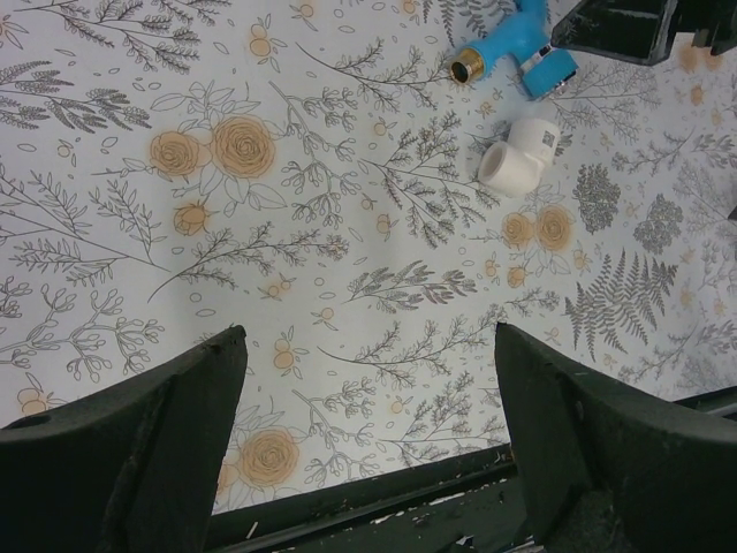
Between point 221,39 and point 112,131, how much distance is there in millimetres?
87

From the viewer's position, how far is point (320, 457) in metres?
0.313

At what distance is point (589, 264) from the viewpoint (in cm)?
40.7

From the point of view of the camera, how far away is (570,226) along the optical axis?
1.300ft

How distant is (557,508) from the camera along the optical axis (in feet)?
0.322

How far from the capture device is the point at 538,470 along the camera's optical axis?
0.109 metres

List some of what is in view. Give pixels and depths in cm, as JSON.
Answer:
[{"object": "blue faucet", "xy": [507, 37], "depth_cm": 33.7}]

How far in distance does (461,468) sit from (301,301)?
19.1cm

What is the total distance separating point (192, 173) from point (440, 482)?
0.947 ft

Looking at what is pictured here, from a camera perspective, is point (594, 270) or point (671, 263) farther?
point (671, 263)

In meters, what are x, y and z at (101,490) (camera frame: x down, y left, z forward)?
(0.033, 0.043, 0.070)

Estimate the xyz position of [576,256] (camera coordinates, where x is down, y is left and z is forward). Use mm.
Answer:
(-19, -179, 400)

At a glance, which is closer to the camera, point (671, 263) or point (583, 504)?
point (583, 504)

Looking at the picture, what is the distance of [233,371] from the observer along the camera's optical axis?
0.135 m

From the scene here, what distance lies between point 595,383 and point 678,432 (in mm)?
32

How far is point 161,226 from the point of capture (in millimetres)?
267

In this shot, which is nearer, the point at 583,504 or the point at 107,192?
the point at 583,504

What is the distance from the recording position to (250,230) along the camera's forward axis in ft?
0.945
